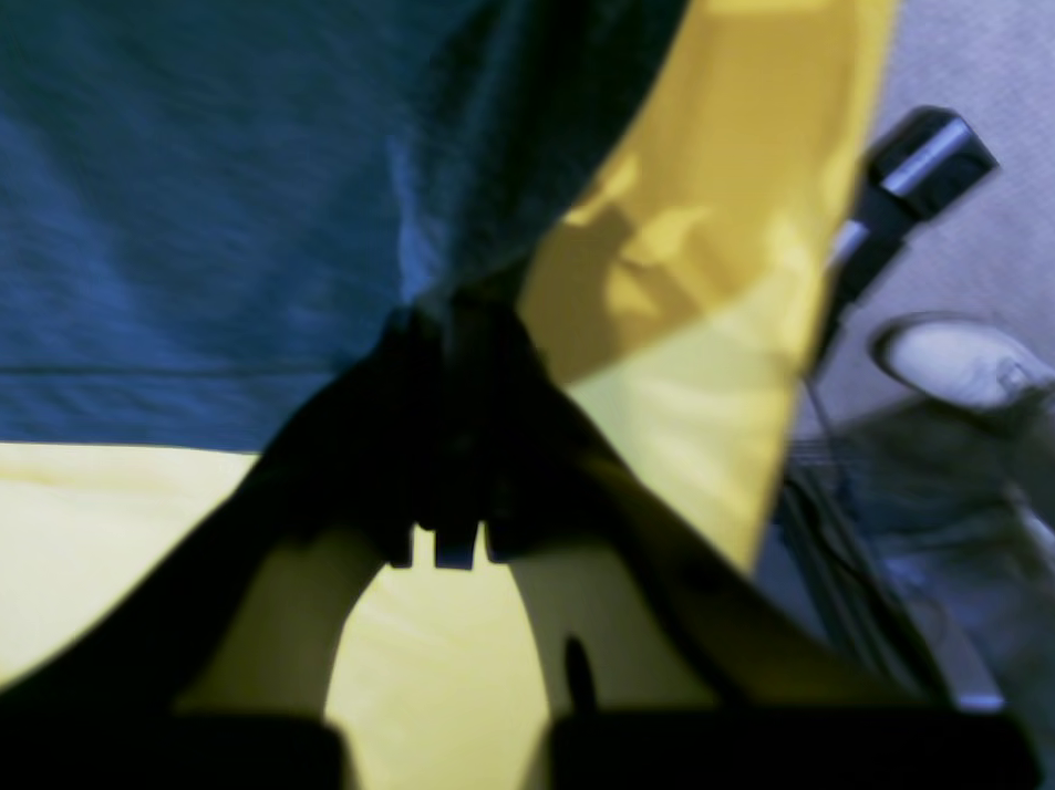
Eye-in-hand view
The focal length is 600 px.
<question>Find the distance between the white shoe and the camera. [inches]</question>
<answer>34.3 inches</answer>
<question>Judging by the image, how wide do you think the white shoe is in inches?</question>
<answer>4.9 inches</answer>
